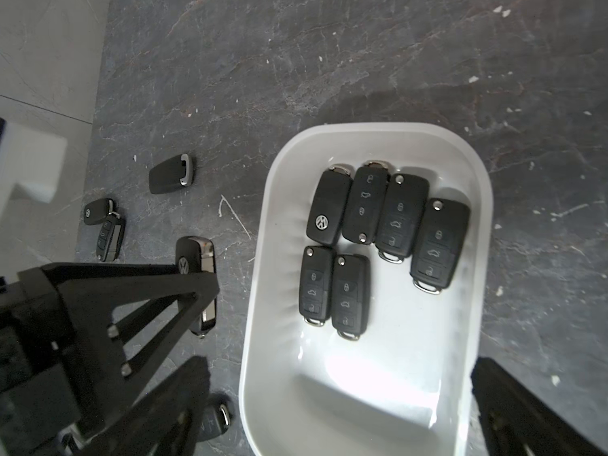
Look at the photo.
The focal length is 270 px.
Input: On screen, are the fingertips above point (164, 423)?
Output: Yes.
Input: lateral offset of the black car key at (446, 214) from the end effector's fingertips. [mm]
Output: 75 mm right or so.
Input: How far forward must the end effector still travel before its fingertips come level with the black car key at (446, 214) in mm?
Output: Approximately 121 mm.
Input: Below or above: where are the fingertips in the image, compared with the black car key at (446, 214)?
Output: In the image, the fingertips are below the black car key at (446, 214).
